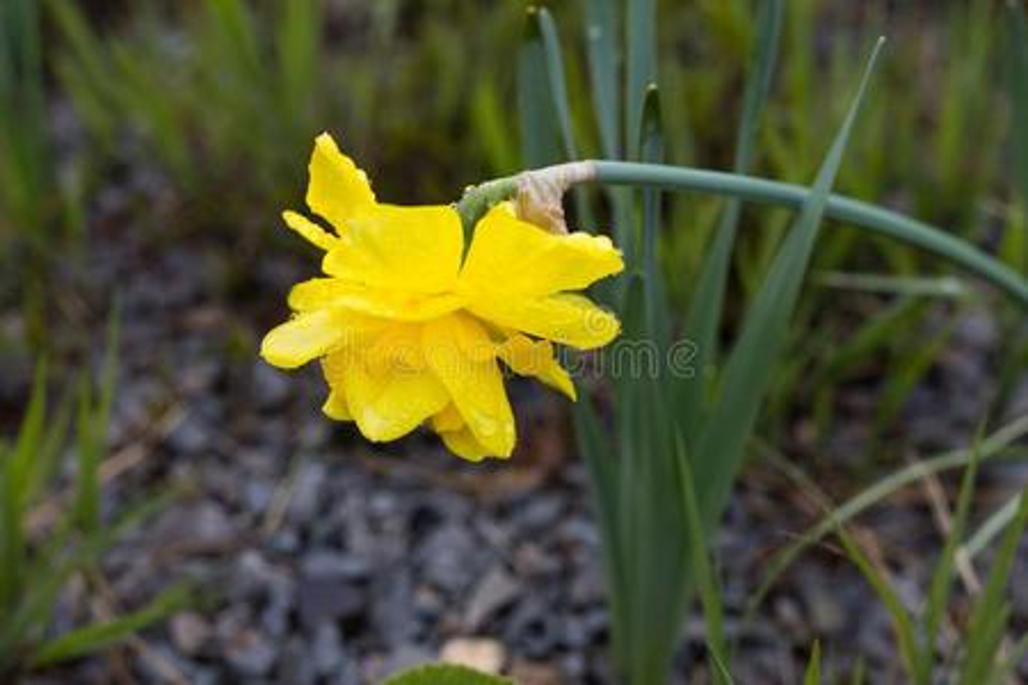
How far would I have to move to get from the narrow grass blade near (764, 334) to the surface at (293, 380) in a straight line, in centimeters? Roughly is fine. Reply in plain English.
The distance is about 23 cm.
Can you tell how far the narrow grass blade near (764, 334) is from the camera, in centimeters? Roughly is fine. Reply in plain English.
39 cm, roughly.
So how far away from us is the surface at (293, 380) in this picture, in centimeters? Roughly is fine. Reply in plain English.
Somewhere near 59 cm.
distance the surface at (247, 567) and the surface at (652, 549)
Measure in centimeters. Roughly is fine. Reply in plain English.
Around 14 cm, point to point.
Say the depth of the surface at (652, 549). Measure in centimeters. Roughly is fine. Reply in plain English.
That's 42 cm.
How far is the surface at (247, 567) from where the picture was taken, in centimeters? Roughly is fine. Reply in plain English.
Close to 52 cm.
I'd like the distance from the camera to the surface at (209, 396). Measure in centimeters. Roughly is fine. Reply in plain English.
It's about 58 cm away.
